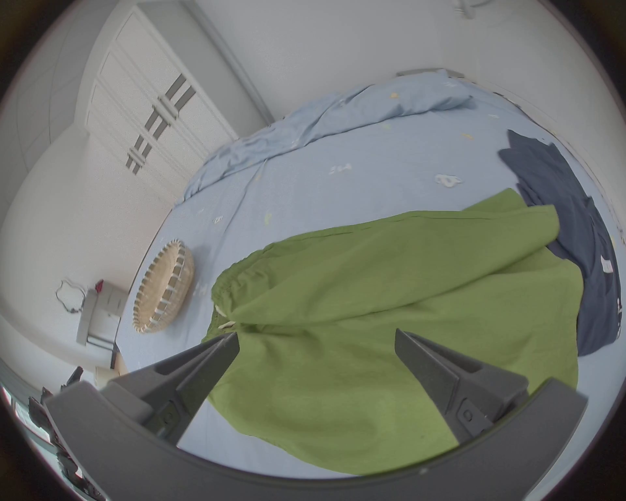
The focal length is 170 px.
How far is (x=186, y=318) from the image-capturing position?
0.319 m

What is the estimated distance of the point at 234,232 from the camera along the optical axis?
0.407 metres

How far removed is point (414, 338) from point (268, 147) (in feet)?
2.329

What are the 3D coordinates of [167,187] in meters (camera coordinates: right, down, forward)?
(-1.634, -0.722, 1.473)

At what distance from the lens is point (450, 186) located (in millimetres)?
226

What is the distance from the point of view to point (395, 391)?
12.6 cm

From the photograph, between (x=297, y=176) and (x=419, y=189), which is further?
(x=297, y=176)

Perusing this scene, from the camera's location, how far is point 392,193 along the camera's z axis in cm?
26.9

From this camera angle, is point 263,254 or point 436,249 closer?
point 436,249

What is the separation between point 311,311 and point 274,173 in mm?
463

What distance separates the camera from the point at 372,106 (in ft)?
1.374

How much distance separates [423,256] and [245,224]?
383mm

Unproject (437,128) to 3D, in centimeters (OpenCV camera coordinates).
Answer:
(32.4, -31.6, 31.2)

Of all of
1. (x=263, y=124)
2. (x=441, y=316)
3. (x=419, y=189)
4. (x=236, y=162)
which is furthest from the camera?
(x=263, y=124)

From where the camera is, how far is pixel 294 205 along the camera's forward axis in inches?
14.18

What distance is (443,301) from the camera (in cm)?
12.8

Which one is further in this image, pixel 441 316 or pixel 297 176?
pixel 297 176

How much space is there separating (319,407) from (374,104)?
0.715 metres

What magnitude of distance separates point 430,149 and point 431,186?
127 millimetres

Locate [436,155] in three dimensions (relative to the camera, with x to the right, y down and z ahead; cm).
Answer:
(25.5, -19.6, 27.1)

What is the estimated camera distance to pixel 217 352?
64 millimetres

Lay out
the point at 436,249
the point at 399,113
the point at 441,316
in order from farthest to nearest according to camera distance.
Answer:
the point at 399,113
the point at 436,249
the point at 441,316

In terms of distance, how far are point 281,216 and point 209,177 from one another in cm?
68.0
